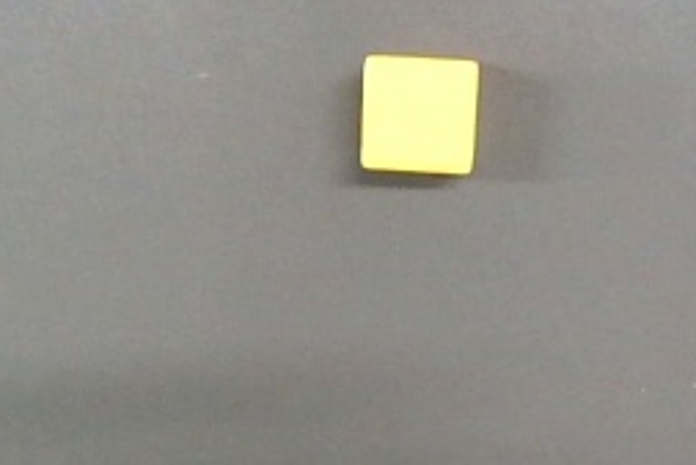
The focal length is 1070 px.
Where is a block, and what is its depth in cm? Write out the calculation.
Location: (416, 105)
Opposite edges: (416, 171), (422, 55)
Size in pixels = √((422 - 416)² + (171 - 55)²) = 116 px
True size ≈ 5.1 cm
Distance = focal length × true size / size in pixels = 1070 × 5.1 / 116 = 47.0 cm
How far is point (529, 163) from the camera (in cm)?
52.7
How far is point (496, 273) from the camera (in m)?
0.538
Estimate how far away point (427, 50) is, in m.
0.519
